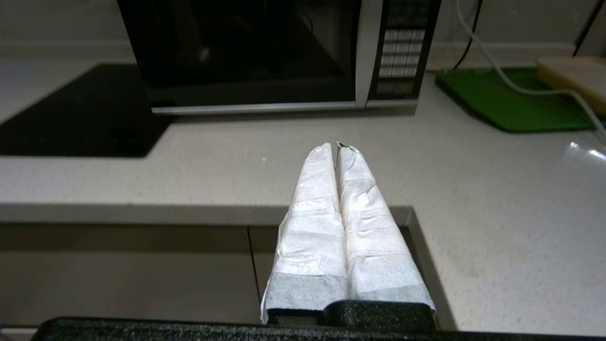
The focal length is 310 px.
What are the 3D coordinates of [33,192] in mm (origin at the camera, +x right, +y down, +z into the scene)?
(-382, 28, 423)

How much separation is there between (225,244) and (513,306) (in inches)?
14.88

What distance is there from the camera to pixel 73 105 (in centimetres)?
62.6

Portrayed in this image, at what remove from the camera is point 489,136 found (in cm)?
54.3

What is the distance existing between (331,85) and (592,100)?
508 mm

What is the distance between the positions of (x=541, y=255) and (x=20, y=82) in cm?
109.5

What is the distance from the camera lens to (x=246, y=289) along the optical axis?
567 mm

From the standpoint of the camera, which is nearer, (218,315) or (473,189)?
(473,189)

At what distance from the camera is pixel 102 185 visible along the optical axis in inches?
17.02

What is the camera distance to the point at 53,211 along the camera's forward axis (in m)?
0.414

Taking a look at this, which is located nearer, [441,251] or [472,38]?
[441,251]

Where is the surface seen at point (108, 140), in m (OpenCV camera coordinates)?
(-0.335, -0.053, 0.515)

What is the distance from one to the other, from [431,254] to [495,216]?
116 mm

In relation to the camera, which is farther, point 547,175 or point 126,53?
point 126,53

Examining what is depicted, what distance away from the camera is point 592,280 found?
1.032 ft

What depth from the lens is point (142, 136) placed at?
52.5 centimetres

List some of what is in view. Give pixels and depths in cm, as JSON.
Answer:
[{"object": "microwave", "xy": [265, 52], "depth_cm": 49.9}]

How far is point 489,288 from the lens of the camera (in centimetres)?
30.8
